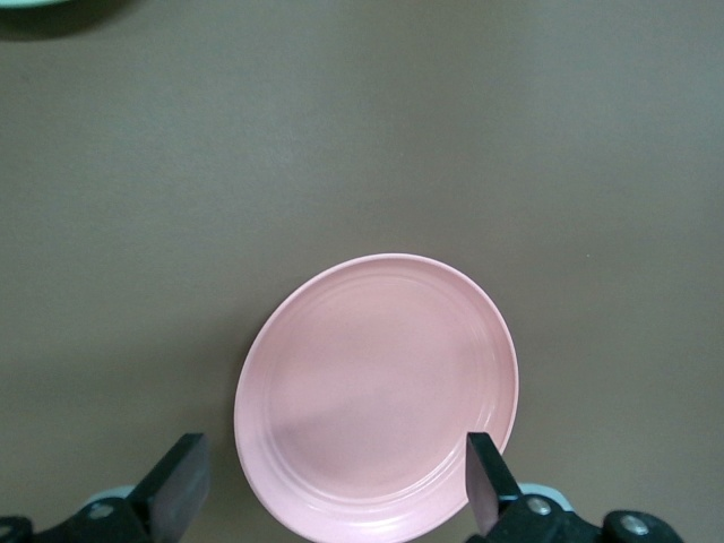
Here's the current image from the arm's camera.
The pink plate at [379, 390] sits 31.1 cm from the camera.
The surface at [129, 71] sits 25.0 cm from the camera.
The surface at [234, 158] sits 27.2 cm from the camera.
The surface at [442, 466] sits 32.7 cm from the camera.
